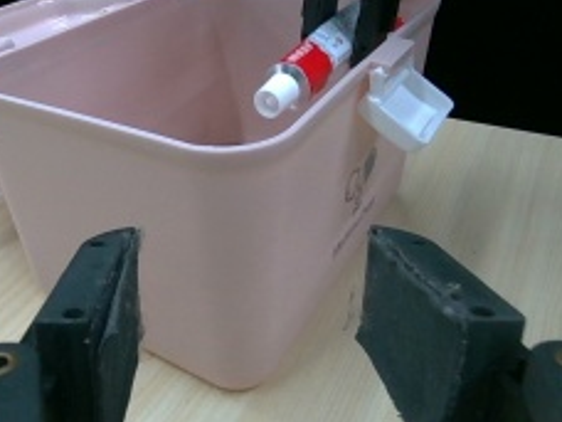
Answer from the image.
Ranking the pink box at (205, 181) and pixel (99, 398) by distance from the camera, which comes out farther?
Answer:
the pink box at (205, 181)
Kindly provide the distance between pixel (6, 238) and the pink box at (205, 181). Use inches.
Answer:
8.9 in
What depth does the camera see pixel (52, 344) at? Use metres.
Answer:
0.069 m
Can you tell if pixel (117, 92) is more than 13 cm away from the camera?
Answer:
yes
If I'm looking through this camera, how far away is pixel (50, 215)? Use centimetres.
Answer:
22.8 cm
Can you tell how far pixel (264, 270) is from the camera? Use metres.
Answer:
0.199 m
